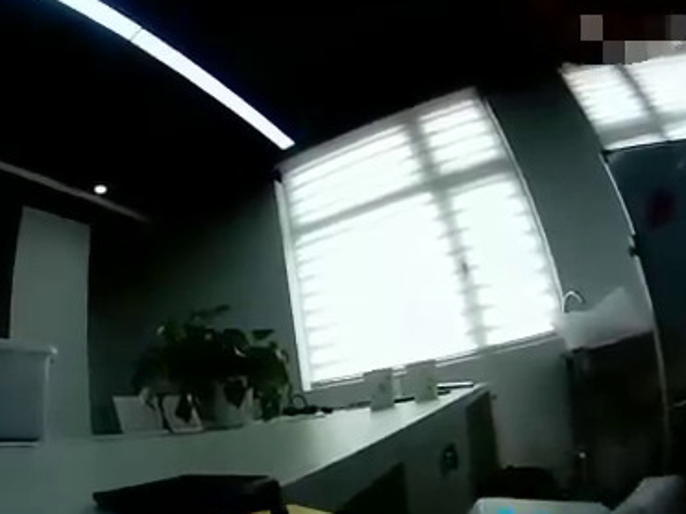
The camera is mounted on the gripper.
Is the point at (441, 156) located more distant from the camera compared to the point at (527, 313)? True or false?
Answer: True
Straight-line distance, the potted plant @ (211, 367) to the point at (60, 391)? (in feet)
Answer: 8
The point at (159, 274) to the point at (527, 313), how far? (in feet)
Answer: 10
